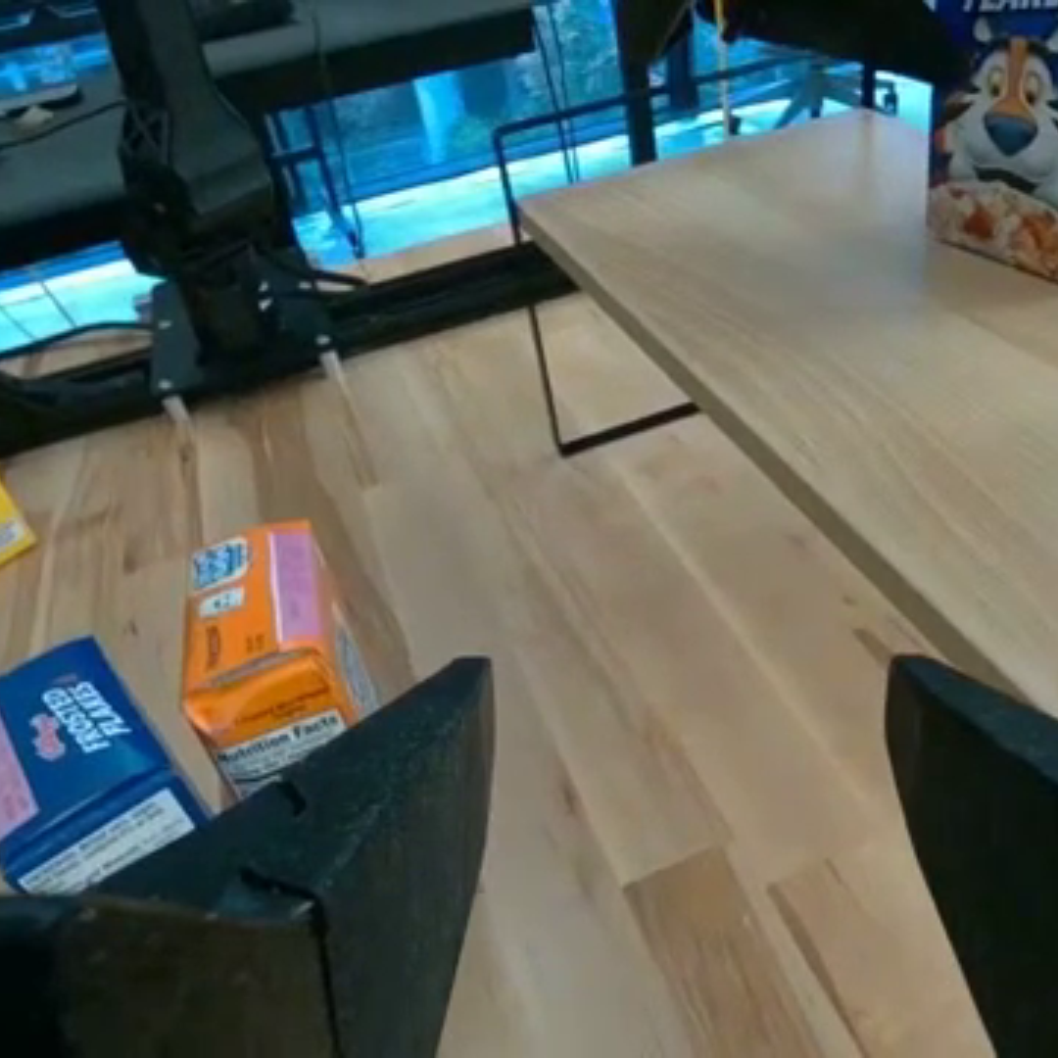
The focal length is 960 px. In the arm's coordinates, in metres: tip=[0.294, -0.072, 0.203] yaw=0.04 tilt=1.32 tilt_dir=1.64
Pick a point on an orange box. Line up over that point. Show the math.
Orange box: pixel (277, 680)
Where the gripper would land: below the image
Gap right in the image: about -0.114 m
Gap up in the image: about 0.109 m
Image right, in the arm's axes = (cos(yaw), sin(yaw)) = (cos(0.04), sin(0.04)) = (0.999, 0.040)
Image up, in the arm's axes = (-sin(yaw), cos(yaw)) = (-0.040, 0.999)
Move = gap right * image right + gap up * image up = -0.114 * (0.999, 0.040) + 0.109 * (-0.040, 0.999) = (-0.118, 0.104) m
New position = tip + move = (0.294, -0.072) + (-0.118, 0.104) = (0.176, 0.032) m
Distance to move = sqrt((-0.118)^2 + 0.104^2) = 0.157 m
Lined up before moving (within 0.02 m)? 0.157 >= 0.02, so no
